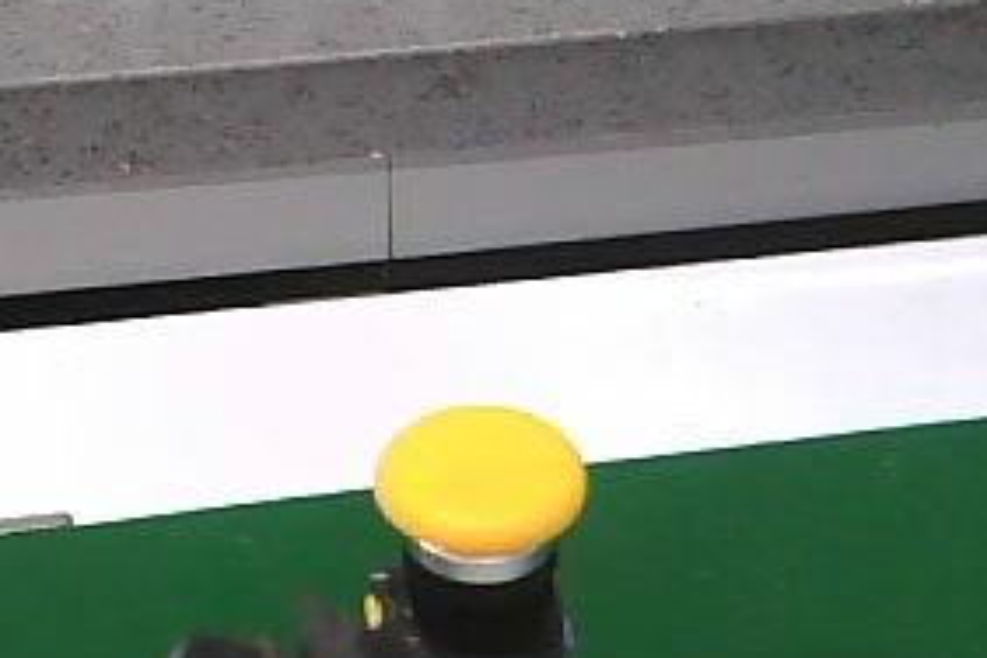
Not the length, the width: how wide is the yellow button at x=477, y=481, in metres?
Best guess: 0.039 metres.
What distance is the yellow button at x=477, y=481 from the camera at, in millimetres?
The yellow button at x=477, y=481 sits about 316 millimetres away.
